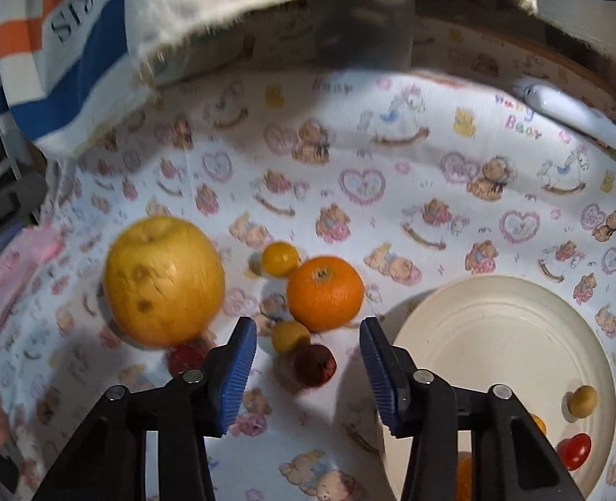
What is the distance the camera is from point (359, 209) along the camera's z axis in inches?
8.52

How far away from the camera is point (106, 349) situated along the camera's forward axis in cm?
16.6

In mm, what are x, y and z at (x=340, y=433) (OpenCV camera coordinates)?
(18, 103, 129)

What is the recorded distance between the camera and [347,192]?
21.1 centimetres

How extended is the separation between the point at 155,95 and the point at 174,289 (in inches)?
5.20

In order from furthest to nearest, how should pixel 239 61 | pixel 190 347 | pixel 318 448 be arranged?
pixel 239 61 > pixel 190 347 > pixel 318 448

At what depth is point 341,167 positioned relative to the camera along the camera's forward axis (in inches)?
7.81

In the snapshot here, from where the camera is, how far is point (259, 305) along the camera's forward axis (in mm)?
199

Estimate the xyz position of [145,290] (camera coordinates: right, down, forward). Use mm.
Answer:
(-89, 22, 130)

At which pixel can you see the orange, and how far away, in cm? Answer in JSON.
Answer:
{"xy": [325, 293], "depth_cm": 16.0}

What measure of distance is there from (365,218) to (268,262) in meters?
0.09

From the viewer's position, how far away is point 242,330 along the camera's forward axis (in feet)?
0.34

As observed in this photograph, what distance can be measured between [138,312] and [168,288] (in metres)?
0.02

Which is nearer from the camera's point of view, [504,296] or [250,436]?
[250,436]

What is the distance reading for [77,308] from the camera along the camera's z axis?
0.636ft

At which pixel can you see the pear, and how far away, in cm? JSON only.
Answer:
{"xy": [164, 280], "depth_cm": 13.6}

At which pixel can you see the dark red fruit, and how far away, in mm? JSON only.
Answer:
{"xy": [314, 365], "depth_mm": 143}

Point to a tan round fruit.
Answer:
[581,401]

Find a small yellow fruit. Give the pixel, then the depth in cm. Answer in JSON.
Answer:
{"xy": [291, 336], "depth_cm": 16.0}

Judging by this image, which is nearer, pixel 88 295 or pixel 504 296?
pixel 504 296

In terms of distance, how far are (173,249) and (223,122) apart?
0.395 ft

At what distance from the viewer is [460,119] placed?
0.14 metres
